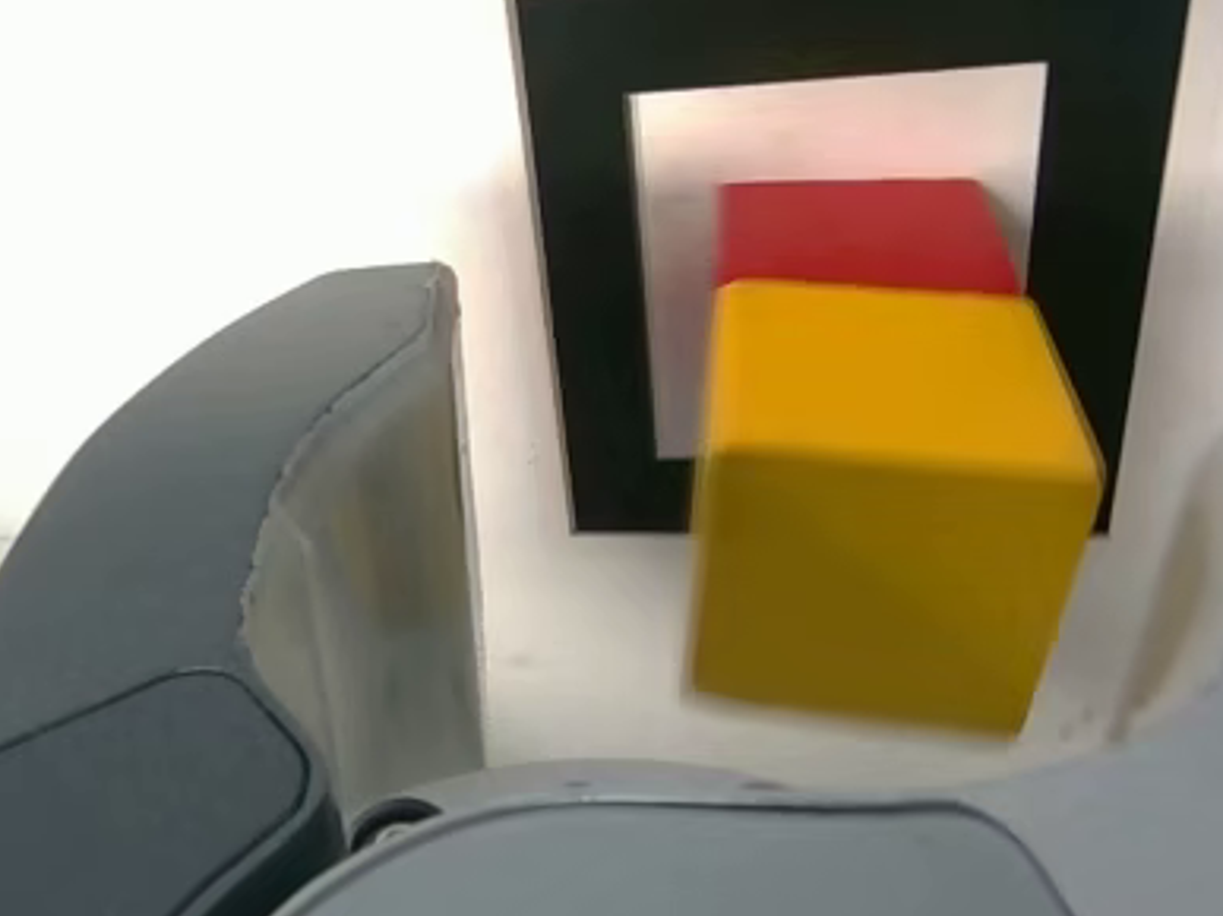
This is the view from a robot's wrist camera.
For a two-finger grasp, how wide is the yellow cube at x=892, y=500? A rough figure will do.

Around 4 centimetres.

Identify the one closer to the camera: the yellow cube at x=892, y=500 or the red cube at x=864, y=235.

The yellow cube.

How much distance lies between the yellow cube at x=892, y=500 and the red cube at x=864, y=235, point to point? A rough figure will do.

Around 6 centimetres.

